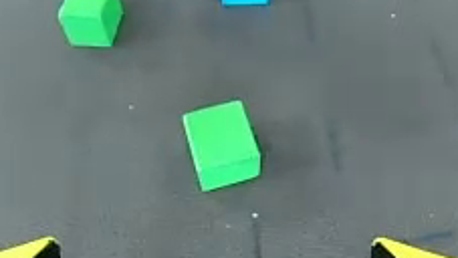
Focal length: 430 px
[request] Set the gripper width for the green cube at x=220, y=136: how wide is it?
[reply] I'd estimate 2.9 centimetres.
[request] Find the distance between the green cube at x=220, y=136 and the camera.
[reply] The green cube at x=220, y=136 sits about 19.7 centimetres away.
